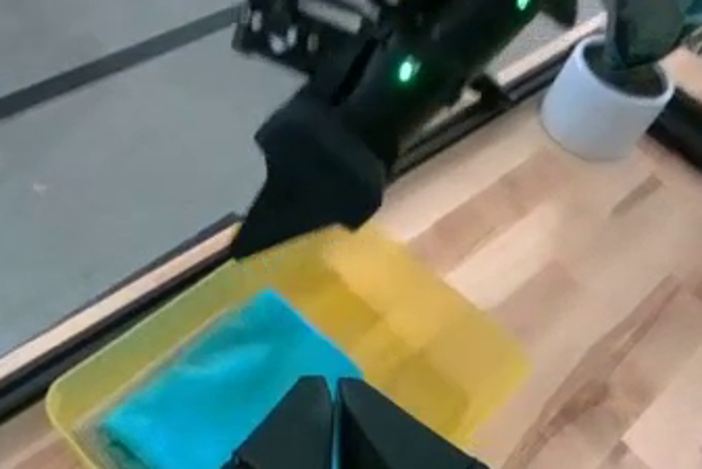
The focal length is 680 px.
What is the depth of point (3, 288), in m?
1.429
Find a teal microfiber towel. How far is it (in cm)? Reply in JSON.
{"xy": [173, 430], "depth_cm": 40.4}
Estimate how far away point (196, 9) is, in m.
2.074
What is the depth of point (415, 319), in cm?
52.0
